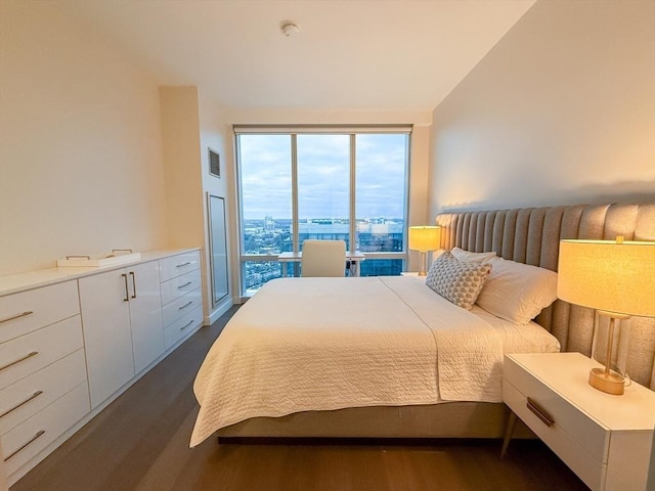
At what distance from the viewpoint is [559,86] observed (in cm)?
163

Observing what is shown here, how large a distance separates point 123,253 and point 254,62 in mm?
1996

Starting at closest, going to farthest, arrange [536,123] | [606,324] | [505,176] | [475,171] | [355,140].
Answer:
[606,324], [536,123], [505,176], [475,171], [355,140]

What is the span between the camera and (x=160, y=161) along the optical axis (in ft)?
9.63

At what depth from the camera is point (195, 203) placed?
118 inches

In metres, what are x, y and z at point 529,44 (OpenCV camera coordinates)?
(1.35, -1.34, 1.85)

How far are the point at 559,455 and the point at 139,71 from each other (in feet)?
12.9

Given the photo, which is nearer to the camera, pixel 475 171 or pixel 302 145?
pixel 475 171

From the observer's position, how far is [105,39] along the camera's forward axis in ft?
7.20

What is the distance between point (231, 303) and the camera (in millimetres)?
3869

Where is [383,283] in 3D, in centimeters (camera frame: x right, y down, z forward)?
(48, 33, 240)

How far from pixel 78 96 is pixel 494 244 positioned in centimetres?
319

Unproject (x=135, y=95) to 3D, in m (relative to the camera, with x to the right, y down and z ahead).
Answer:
(-1.78, -1.39, 2.58)

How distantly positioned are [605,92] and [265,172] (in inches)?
133

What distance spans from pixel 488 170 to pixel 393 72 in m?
1.30

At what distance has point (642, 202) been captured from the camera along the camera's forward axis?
3.95 feet

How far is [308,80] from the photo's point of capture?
9.27ft

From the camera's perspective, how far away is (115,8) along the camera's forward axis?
6.13 ft

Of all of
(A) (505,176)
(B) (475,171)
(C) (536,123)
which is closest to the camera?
(C) (536,123)

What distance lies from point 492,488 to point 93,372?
2.21 metres

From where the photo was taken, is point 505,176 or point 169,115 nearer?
point 505,176

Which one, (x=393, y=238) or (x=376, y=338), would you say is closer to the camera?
(x=376, y=338)

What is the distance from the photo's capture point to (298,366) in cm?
134
